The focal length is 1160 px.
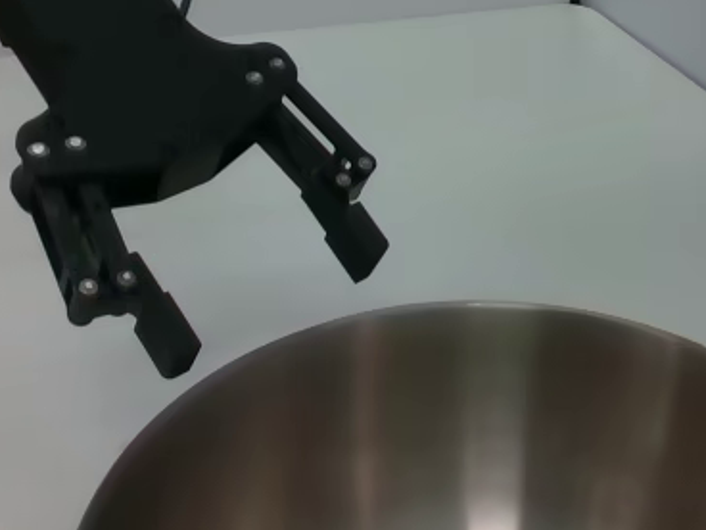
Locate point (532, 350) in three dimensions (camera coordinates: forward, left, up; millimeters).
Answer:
(404, -63, -30)

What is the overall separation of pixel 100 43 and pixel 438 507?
19.3cm

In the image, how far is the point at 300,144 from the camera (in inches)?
14.81

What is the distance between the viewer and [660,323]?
1.767ft

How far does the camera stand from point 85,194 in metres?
0.33

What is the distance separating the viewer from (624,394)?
39.1cm

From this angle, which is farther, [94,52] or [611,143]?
[611,143]

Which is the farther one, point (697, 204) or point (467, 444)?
point (697, 204)

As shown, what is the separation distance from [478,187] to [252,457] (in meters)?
0.31

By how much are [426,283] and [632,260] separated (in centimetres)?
10.8

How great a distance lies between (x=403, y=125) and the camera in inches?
28.64

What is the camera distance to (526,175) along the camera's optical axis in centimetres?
66.8

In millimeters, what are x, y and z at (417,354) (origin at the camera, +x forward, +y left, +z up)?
(408, -23, -31)

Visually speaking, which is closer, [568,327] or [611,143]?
[568,327]

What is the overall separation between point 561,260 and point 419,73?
0.26 meters

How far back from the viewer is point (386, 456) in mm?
407

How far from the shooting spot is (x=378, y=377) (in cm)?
40.6
